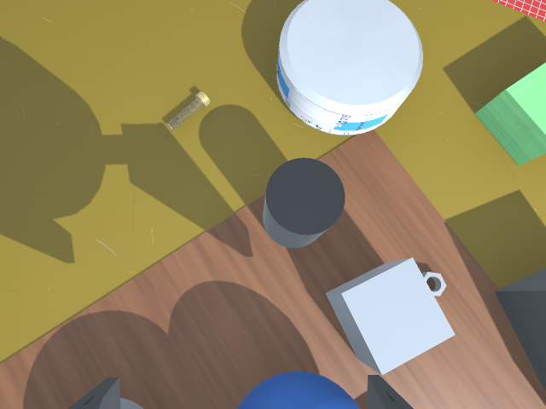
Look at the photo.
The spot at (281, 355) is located 6.9 cm from the end effector's fingertips.
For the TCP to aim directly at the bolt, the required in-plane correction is 4.0 cm to the left and 11.7 cm up.
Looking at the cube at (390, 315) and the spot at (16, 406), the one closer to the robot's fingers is the cube at (390, 315).
